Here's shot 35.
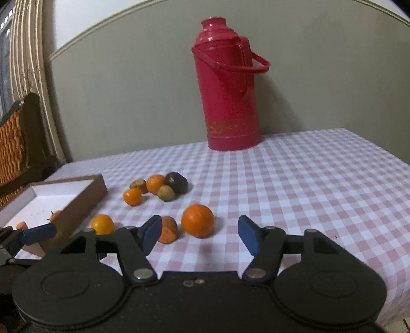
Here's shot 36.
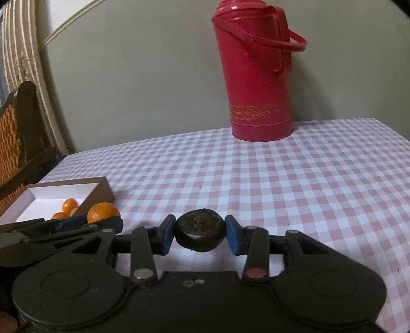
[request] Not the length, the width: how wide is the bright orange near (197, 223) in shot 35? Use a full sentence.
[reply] The breadth of the bright orange near (197, 223) in shot 35 is about 0.039 m.
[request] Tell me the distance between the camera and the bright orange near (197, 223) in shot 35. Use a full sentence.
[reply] The scene depth at the bright orange near (197, 223) in shot 35 is 0.203 m.
